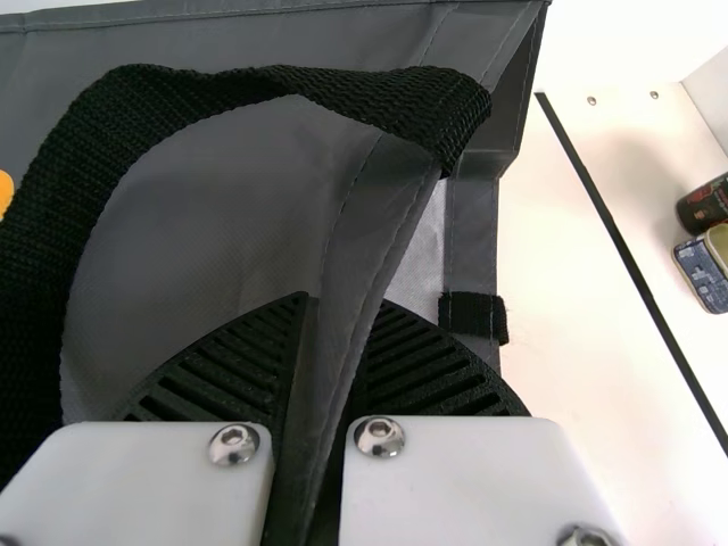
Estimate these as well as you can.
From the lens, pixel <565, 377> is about 43.9 cm away.
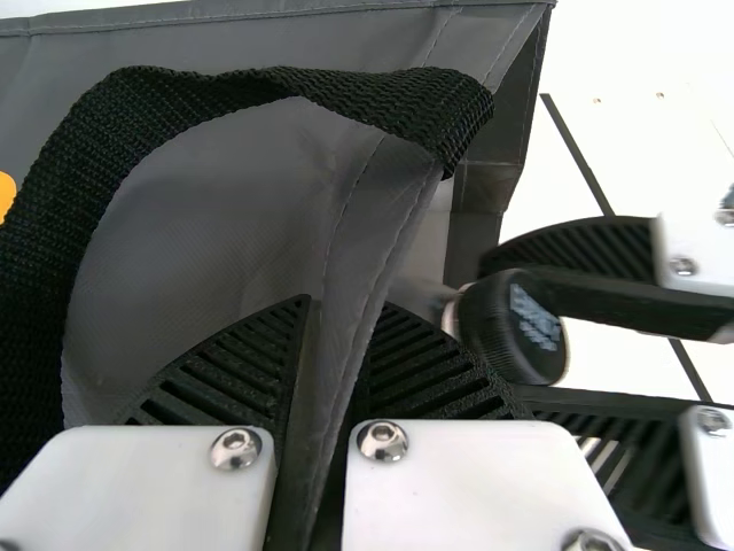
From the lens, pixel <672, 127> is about 64.4 cm away.
